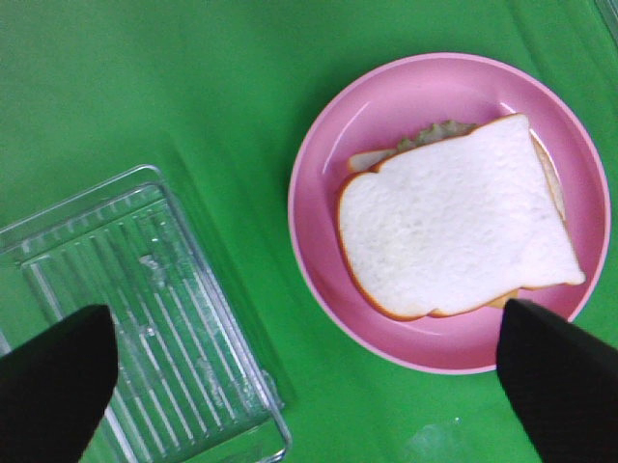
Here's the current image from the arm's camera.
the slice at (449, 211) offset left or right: right by 9cm
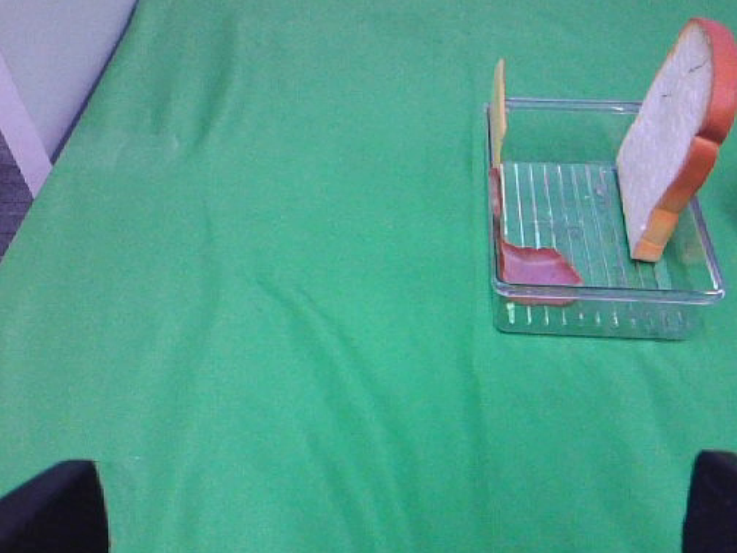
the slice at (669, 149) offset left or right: right by 18cm
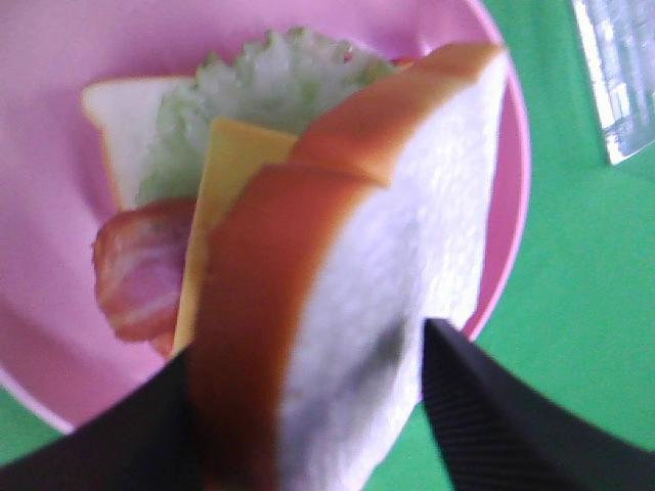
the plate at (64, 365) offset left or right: left by 9cm
